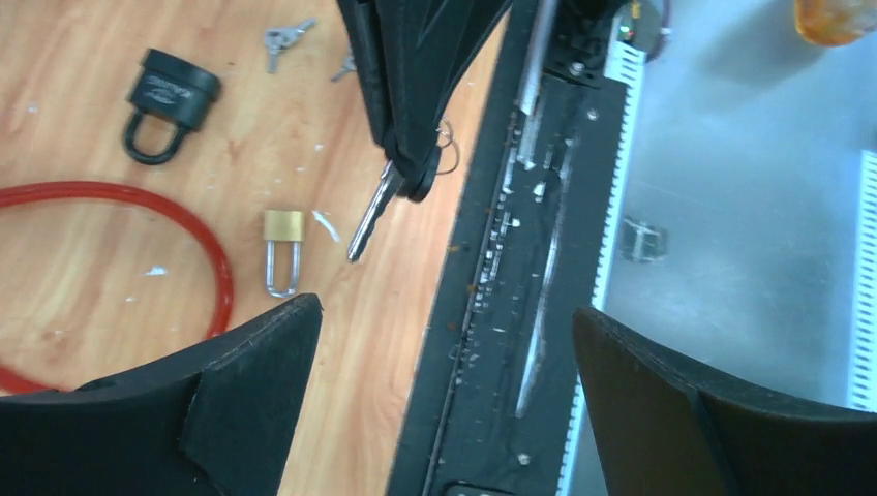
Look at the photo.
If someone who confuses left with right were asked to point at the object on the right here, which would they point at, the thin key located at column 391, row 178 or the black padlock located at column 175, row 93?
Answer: the black padlock
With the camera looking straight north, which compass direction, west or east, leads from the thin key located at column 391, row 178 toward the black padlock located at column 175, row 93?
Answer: west
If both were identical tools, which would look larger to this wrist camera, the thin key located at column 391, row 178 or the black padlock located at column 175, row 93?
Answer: the thin key
